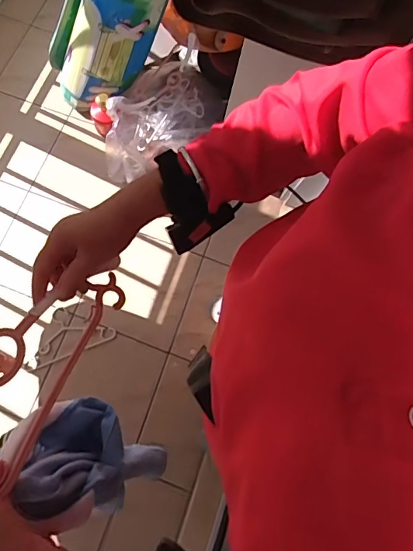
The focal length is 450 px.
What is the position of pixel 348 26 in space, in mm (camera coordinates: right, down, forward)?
(193, -338, 570)

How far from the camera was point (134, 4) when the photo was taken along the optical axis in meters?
0.977

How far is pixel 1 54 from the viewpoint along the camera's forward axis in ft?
4.496

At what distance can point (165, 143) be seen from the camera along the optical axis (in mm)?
1300

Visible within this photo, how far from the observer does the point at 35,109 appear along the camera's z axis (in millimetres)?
1379

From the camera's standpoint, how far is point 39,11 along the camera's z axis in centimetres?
141.0

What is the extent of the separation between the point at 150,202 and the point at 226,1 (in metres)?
0.375

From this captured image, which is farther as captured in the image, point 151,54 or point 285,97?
point 151,54

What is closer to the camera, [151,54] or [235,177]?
[235,177]

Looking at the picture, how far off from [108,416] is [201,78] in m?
1.008

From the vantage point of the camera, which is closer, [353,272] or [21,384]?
[353,272]

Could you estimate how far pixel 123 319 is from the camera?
1333mm

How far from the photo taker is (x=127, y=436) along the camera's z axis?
1.295m

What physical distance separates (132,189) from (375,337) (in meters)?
0.268

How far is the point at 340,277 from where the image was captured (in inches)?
9.50

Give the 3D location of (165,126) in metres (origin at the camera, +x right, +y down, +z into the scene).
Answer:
(-0.125, -0.458, 1.294)

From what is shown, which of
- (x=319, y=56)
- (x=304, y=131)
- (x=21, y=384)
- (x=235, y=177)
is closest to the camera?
(x=304, y=131)

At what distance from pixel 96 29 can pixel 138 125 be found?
31.4cm

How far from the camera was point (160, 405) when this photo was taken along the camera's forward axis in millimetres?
1327

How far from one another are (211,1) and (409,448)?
61.3cm

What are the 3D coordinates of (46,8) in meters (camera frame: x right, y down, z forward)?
(-0.578, -0.962, 1.425)

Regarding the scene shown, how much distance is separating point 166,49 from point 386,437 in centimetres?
143.3

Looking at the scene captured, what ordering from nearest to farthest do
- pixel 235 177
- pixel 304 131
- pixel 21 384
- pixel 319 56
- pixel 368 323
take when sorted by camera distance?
pixel 368 323, pixel 304 131, pixel 235 177, pixel 319 56, pixel 21 384
